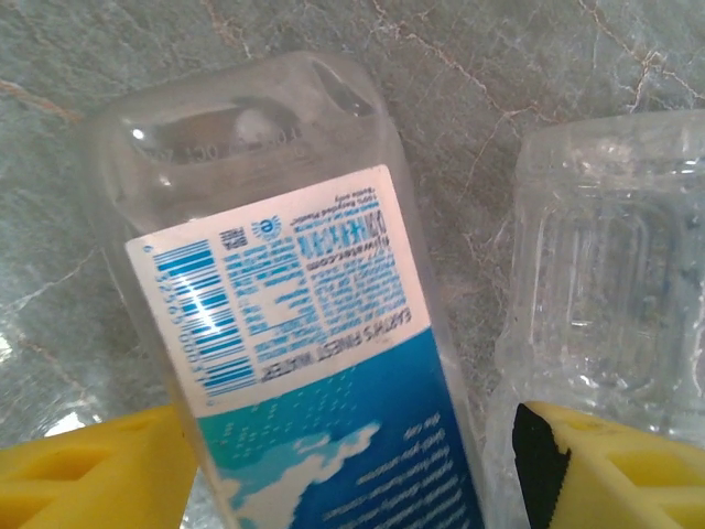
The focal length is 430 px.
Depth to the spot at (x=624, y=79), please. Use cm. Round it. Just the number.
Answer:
14
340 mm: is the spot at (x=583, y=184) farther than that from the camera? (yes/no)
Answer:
No
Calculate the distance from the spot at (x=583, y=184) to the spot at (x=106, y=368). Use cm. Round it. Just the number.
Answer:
15
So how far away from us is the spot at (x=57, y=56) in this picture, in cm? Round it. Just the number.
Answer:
10
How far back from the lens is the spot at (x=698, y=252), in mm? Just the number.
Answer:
152
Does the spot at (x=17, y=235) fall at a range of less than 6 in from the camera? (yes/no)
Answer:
Yes
